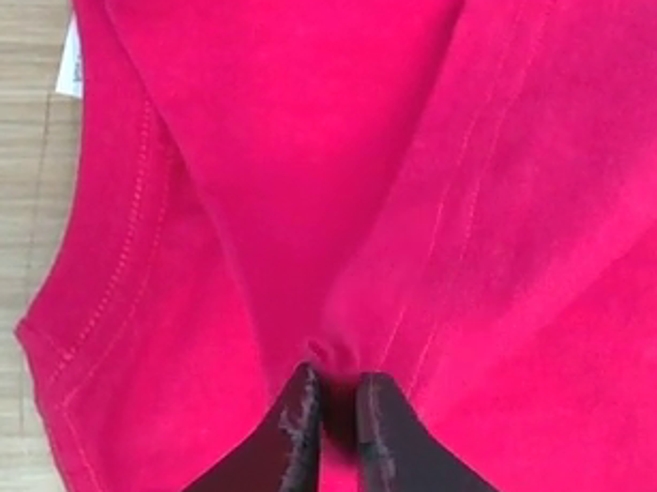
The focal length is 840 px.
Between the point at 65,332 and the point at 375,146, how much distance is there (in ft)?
0.34

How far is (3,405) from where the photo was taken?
252 mm

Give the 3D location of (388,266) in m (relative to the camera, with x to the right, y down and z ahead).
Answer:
(0.016, 0.006, 0.228)

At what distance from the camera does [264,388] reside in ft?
0.82

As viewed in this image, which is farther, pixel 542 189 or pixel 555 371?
pixel 555 371

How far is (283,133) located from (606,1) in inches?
4.01

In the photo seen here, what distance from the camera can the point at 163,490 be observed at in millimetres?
253

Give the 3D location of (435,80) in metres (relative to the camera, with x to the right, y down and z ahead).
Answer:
(0.031, -0.048, 0.244)

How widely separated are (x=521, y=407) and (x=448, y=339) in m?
0.06

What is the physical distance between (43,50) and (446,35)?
0.12 m

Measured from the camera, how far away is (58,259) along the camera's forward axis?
24.9 centimetres

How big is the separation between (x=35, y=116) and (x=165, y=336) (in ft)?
0.25

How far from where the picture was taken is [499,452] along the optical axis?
26.1 cm

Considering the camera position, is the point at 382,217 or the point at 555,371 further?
the point at 555,371

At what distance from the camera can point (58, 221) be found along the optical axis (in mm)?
252

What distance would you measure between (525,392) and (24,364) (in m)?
0.15

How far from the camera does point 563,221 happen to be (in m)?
0.23

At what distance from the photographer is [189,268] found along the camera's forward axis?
0.824ft

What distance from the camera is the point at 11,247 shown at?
251 millimetres

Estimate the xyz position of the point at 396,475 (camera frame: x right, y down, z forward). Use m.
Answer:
(0.008, 0.026, 0.094)
